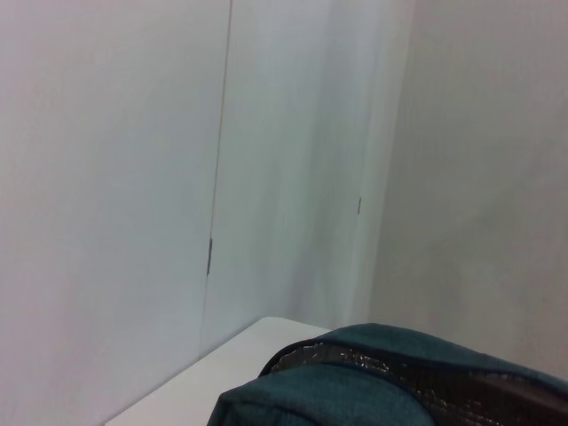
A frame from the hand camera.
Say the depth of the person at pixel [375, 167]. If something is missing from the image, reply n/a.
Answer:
n/a
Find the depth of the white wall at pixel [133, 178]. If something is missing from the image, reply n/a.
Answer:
Its depth is about 0.461 metres.
